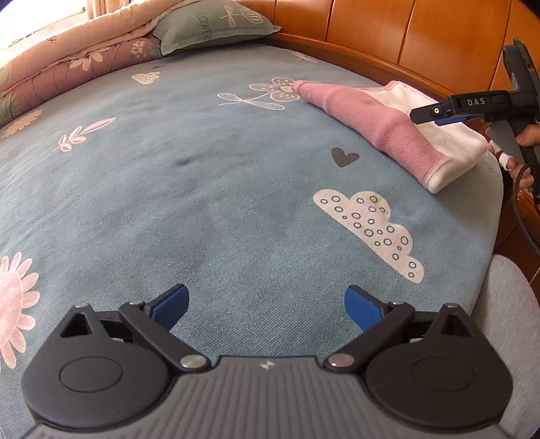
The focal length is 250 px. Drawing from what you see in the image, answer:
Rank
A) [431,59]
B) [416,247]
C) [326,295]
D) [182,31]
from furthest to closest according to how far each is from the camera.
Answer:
[182,31] → [431,59] → [416,247] → [326,295]

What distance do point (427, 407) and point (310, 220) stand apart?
7.61 inches

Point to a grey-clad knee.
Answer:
(506,321)

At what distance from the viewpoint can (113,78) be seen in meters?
0.513

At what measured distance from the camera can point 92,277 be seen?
0.549 ft

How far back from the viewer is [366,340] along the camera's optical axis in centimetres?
7.2

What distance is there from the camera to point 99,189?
9.11 inches

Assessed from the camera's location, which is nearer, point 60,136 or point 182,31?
point 60,136

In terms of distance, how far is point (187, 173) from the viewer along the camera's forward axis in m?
0.253

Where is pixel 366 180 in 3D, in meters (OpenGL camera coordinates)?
(0.111, 0.059, -0.270)

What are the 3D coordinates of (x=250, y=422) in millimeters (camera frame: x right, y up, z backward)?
(-4, -40, -42)

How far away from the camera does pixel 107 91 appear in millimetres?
446

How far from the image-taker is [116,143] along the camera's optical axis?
29.1cm

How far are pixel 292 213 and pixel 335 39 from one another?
2.614 feet

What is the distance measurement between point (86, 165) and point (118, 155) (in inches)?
1.88

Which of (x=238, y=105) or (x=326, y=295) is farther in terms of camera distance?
(x=238, y=105)

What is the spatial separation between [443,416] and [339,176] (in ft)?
0.855

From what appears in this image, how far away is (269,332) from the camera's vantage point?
15.9 centimetres
